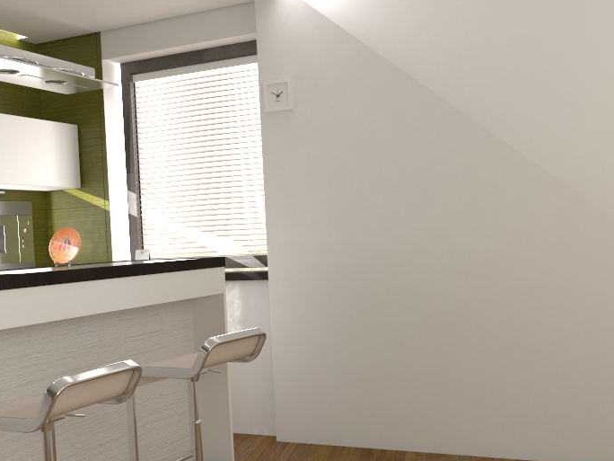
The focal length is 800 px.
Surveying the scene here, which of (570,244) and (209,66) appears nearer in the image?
(570,244)

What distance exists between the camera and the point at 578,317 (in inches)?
158

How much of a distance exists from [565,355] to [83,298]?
7.87 ft

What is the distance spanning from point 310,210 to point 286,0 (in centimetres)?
123

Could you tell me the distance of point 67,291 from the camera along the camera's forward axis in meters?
3.18

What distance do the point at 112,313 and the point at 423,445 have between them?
186cm

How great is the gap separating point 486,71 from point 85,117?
276 cm

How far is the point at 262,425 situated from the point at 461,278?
1.60 meters

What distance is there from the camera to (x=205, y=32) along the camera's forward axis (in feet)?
16.6

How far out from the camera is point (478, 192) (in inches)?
166

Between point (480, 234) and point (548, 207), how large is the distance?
0.37m

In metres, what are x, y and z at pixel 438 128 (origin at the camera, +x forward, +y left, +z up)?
(4.31, -0.71, 0.55)

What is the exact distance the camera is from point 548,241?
4.08 m

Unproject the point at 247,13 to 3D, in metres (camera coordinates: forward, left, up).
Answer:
(4.93, 0.37, 1.33)

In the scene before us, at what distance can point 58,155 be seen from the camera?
5296mm

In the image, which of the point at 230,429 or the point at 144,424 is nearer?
the point at 144,424

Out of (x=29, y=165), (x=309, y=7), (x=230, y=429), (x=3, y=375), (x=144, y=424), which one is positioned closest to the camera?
(x=3, y=375)

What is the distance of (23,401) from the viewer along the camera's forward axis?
2513mm

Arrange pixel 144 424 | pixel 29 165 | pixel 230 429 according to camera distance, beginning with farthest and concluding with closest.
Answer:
1. pixel 29 165
2. pixel 230 429
3. pixel 144 424

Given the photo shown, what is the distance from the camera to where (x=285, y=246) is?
4712mm

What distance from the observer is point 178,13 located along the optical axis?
505 centimetres

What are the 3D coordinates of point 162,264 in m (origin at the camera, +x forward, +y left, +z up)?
(3.77, 0.68, -0.16)

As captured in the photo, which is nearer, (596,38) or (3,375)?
(3,375)
